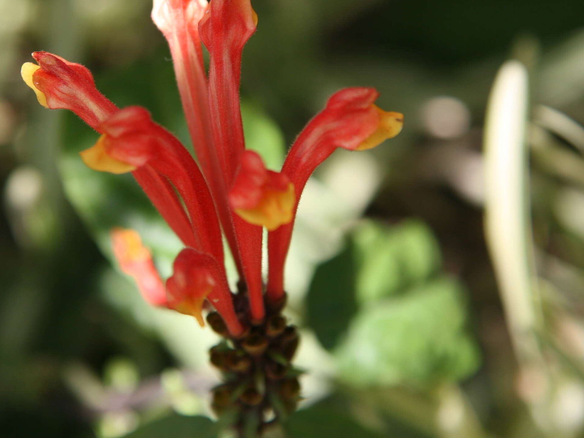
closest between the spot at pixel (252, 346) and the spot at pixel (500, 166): The spot at pixel (252, 346)
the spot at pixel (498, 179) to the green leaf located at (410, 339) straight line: 1.9 centimeters
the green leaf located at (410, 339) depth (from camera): 8.7 centimeters
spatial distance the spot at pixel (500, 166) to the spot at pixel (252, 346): 3.6 centimeters
